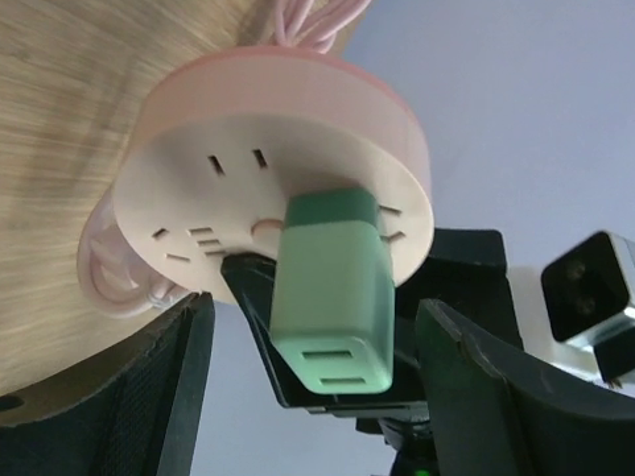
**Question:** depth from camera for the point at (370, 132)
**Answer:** 13.1 cm or so.

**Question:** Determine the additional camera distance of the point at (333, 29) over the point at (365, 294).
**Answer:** It's 25.1 cm deeper.

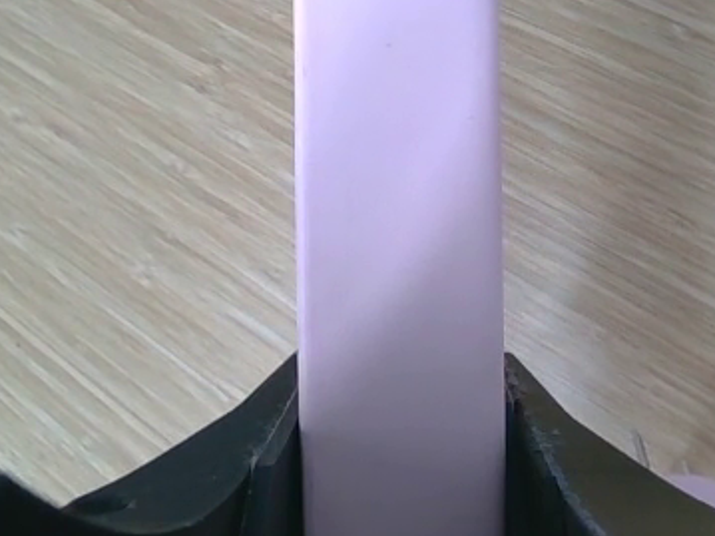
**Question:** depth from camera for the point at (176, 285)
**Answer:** 33.8 cm or so.

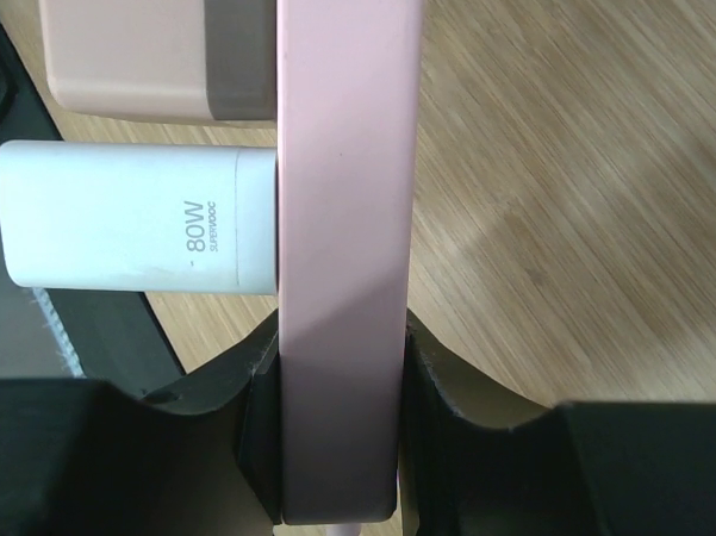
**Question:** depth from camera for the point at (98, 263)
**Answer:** 9.3 cm or so.

